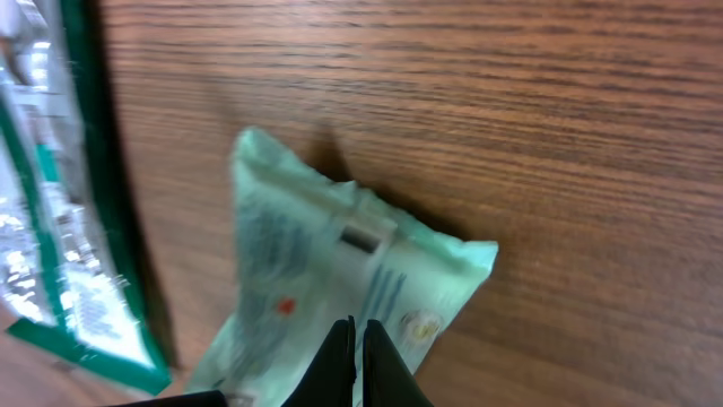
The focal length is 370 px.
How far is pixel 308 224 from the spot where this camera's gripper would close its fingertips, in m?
0.034

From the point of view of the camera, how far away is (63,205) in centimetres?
18.4

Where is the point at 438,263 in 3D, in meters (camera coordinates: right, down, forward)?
(0.023, 0.017, 0.102)

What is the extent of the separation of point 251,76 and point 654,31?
0.111m

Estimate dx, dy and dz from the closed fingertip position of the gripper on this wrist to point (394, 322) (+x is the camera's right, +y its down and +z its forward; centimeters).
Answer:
(1.1, 0.1, 1.5)

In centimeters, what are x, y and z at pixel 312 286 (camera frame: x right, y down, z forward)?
(-1.4, 2.6, 11.3)

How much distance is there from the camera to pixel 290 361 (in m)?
0.126

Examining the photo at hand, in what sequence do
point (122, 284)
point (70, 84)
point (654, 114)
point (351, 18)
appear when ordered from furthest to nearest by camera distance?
point (122, 284) → point (70, 84) → point (351, 18) → point (654, 114)

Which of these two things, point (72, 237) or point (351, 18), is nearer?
point (351, 18)

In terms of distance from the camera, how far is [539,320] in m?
0.112

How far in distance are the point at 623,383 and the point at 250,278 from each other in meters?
0.118

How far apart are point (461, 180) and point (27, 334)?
0.301 meters

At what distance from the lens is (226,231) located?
0.156 metres

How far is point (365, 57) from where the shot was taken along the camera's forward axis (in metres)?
0.107

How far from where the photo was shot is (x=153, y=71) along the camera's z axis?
142 mm

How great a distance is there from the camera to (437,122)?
0.105 metres

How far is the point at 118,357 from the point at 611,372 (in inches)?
9.72

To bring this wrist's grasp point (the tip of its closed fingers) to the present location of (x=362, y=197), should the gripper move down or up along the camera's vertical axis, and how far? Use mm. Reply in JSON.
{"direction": "up", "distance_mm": 37}

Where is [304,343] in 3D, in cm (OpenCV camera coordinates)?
(-1.8, 4.7, 12.2)

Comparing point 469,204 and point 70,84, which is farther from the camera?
point 70,84

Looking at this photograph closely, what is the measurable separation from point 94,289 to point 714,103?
0.265 metres

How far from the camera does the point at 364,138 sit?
11.5cm

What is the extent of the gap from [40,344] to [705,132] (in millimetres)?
344

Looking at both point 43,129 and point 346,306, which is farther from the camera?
point 43,129

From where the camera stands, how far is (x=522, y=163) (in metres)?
0.099

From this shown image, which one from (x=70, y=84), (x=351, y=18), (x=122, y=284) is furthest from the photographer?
(x=122, y=284)

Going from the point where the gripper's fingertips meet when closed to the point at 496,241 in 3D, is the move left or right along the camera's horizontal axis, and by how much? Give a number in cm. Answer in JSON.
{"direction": "right", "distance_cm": 4.2}
